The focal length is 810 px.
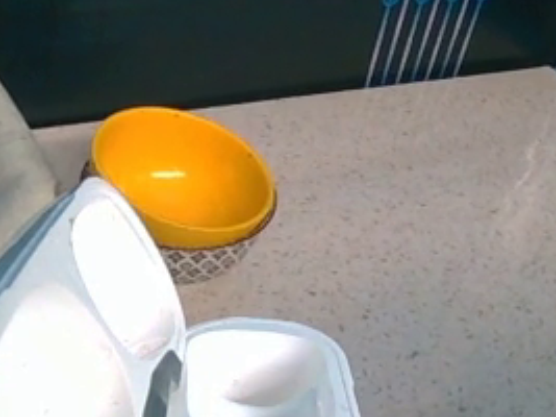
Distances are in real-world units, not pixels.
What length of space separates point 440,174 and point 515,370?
0.204 m

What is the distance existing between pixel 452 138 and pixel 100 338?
2.188 feet

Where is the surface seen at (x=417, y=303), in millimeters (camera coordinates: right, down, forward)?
(91, 62, 538)

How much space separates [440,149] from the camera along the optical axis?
0.695 m

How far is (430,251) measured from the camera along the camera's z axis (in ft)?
1.916

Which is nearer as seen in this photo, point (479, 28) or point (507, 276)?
point (507, 276)

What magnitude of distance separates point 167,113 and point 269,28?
193 millimetres

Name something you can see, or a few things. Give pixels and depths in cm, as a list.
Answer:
- bowl [180, 178]: 51.8 cm

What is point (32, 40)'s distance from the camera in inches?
22.38

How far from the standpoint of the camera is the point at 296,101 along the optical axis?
71.4cm

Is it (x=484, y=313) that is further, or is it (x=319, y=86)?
(x=319, y=86)

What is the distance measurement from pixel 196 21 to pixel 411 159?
8.18 inches

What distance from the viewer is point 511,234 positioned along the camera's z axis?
61.9 centimetres

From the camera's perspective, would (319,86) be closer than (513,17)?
Yes

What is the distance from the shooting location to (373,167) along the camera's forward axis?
2.143 ft

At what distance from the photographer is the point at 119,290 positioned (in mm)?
85

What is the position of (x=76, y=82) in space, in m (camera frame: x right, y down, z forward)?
(-0.153, -0.095, 0.607)

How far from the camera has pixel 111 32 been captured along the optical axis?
1.958 feet
